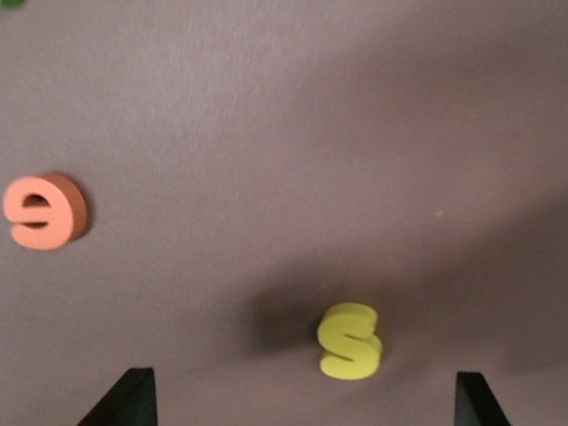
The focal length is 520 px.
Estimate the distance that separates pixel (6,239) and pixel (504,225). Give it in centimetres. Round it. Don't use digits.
seventeen centimetres

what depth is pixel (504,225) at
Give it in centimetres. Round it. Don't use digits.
fifteen centimetres

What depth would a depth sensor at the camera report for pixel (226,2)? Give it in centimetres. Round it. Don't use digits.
fifteen centimetres

